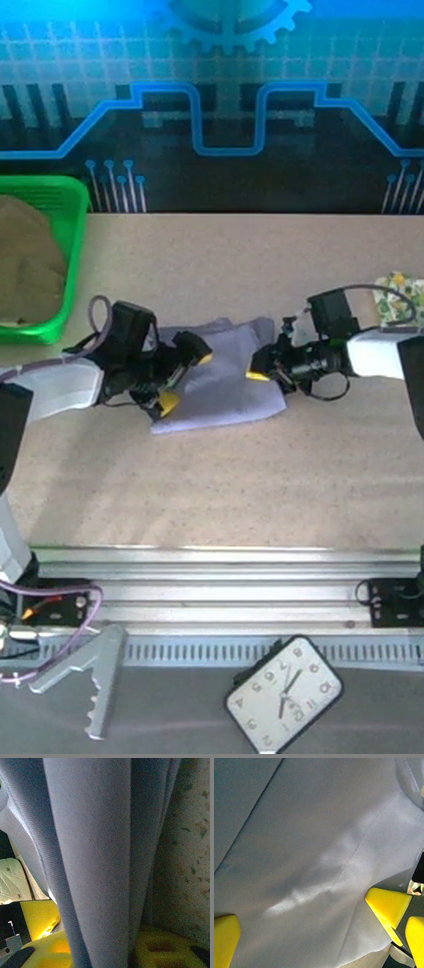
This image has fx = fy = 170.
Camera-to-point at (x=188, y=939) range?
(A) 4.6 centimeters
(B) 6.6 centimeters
B
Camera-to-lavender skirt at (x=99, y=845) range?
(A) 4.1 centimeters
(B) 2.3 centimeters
A
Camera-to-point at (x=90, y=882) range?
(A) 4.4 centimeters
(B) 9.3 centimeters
A
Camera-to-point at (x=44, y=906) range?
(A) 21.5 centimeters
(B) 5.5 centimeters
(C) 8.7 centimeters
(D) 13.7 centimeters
A
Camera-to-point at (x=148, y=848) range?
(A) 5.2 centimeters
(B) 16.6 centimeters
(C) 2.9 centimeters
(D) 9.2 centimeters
A
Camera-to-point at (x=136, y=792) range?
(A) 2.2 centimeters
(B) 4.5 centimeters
B
